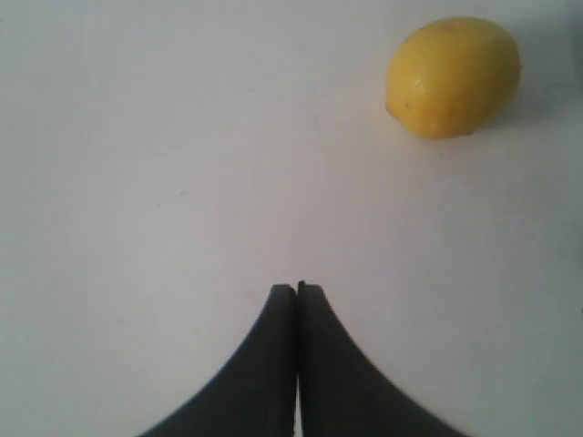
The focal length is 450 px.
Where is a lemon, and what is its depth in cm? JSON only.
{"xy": [454, 73], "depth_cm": 20.4}
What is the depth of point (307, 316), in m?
0.096
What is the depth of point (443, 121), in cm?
21.4
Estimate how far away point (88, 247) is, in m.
0.260
